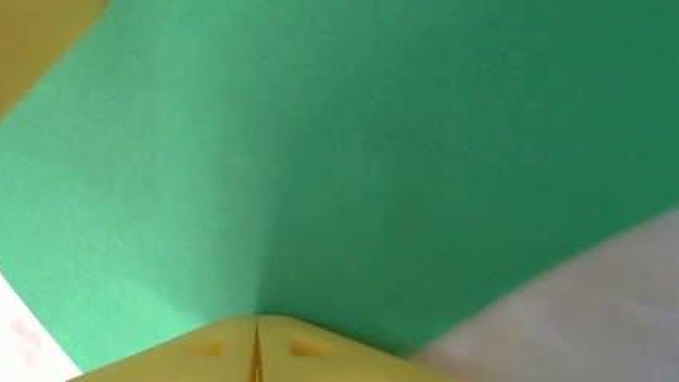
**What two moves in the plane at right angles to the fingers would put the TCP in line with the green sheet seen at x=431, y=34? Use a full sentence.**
You point straight at the green sheet seen at x=431, y=34 after moving 19 millimetres to the right and 50 millimetres up.

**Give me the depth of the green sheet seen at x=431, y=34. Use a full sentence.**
In camera coordinates, the green sheet seen at x=431, y=34 has a depth of 70 millimetres.

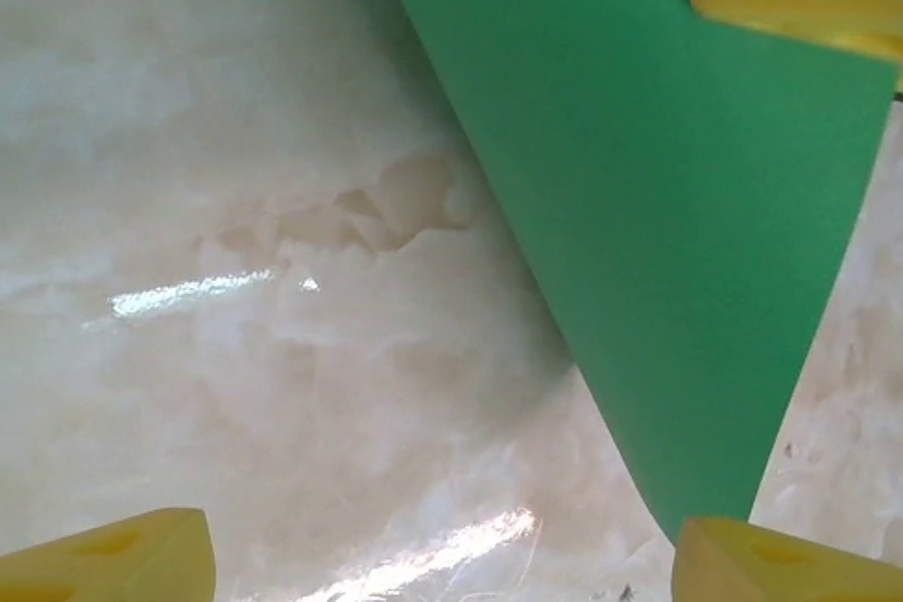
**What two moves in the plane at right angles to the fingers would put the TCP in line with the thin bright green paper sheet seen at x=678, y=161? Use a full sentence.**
You point straight at the thin bright green paper sheet seen at x=678, y=161 after moving 40 millimetres to the right and 36 millimetres up.

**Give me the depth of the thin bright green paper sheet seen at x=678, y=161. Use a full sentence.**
In camera coordinates, the thin bright green paper sheet seen at x=678, y=161 has a depth of 126 millimetres.

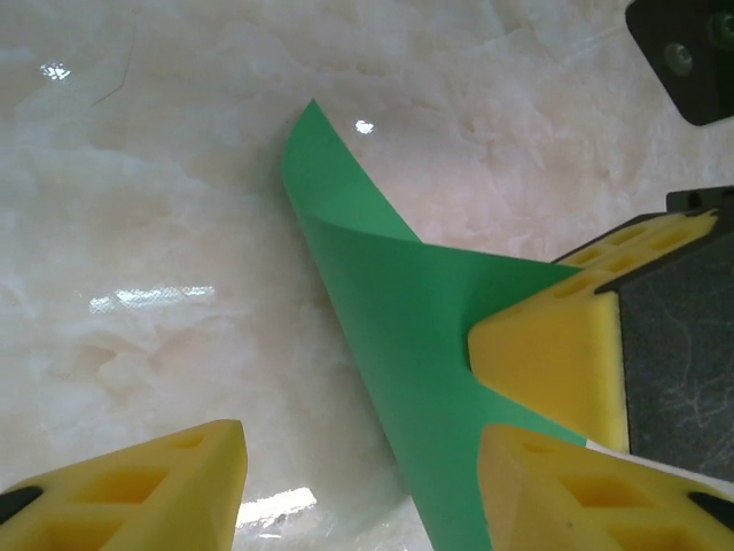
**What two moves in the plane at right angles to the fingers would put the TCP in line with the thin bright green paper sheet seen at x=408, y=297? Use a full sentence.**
You point straight at the thin bright green paper sheet seen at x=408, y=297 after moving 13 millimetres to the right and 11 millimetres up.

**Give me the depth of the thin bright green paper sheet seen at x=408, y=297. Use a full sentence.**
In camera coordinates, the thin bright green paper sheet seen at x=408, y=297 has a depth of 128 millimetres.

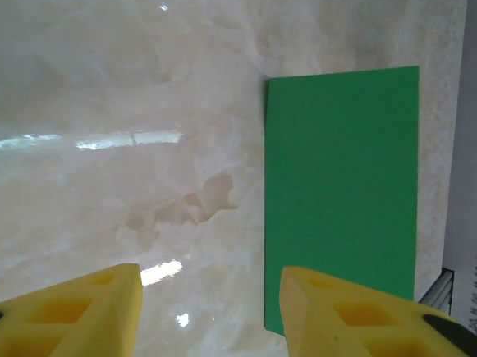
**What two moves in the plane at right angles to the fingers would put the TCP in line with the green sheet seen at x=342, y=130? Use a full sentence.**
You point straight at the green sheet seen at x=342, y=130 after moving 78 millimetres to the right and 5 millimetres up.

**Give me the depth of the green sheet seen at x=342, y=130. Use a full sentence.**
In camera coordinates, the green sheet seen at x=342, y=130 has a depth of 192 millimetres.

